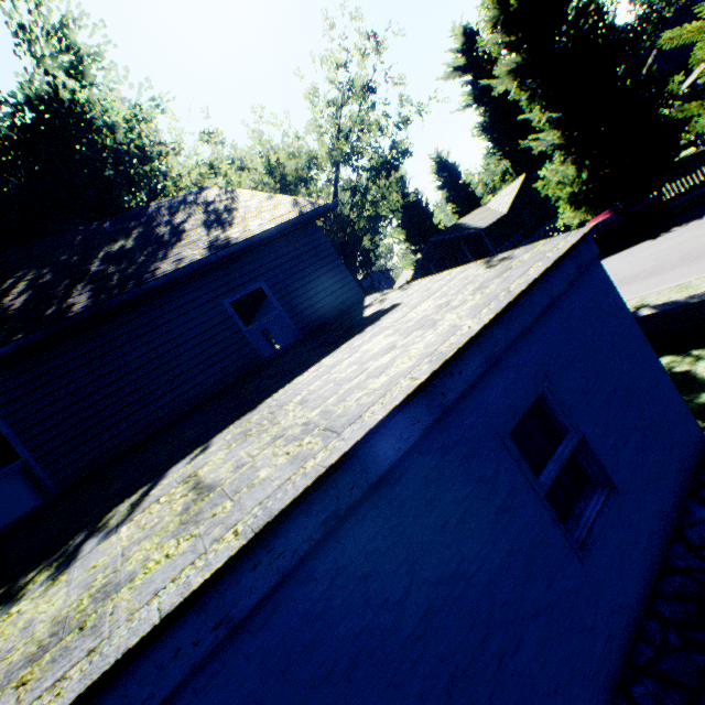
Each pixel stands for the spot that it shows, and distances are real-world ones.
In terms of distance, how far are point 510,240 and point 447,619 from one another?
37.3 metres

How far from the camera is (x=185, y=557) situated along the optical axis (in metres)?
2.25

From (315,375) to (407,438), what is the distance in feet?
6.86

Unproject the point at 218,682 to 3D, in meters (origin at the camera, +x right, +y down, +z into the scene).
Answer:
(-0.76, 1.88, 2.01)

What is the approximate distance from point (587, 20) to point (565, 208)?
27.8 ft

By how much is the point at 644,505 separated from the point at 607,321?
7.23ft

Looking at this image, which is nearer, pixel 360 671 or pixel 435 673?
pixel 360 671

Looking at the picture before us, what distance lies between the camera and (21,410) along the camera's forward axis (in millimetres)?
5699

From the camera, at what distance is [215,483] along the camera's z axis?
3082mm

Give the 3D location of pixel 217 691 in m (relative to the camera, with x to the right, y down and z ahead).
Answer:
(-0.77, 1.92, 2.00)

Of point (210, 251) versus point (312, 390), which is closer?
point (312, 390)

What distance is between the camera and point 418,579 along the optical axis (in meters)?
2.66

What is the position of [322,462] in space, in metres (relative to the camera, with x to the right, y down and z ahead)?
(-0.21, 0.77, 2.49)

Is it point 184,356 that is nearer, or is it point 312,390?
point 312,390

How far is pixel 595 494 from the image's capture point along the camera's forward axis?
4016 mm

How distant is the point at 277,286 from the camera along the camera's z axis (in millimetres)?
8039

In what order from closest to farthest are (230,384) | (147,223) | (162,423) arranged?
(162,423)
(230,384)
(147,223)

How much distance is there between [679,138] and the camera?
54.9ft

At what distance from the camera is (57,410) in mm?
5895

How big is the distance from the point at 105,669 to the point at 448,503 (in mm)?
2355

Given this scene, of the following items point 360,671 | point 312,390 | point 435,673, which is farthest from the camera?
point 312,390

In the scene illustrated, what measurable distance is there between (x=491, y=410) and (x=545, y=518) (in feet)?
3.76

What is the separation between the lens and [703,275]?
29.6ft
